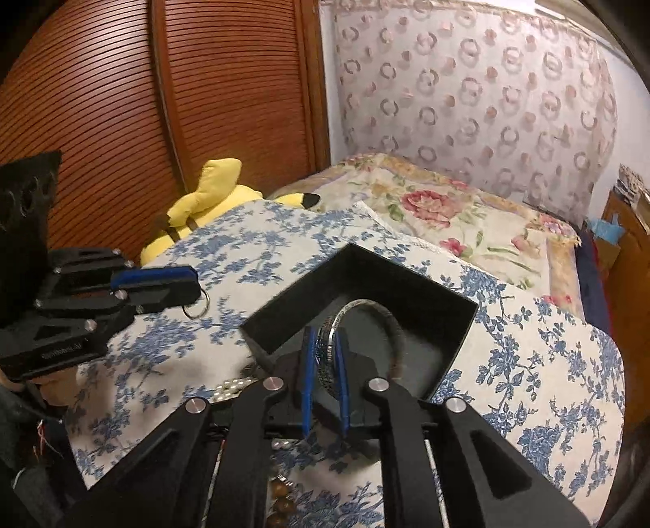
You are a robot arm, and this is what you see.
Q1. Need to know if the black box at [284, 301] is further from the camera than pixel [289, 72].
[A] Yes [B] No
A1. B

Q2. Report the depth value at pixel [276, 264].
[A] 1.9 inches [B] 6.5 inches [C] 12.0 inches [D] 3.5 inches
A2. C

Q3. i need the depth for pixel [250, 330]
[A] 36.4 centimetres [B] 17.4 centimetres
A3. B

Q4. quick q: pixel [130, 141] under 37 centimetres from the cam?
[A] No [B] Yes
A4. A

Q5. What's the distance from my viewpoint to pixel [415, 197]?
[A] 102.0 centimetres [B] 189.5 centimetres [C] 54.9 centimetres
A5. A

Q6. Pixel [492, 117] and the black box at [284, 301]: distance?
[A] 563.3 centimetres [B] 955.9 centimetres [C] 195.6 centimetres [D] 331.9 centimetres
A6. C

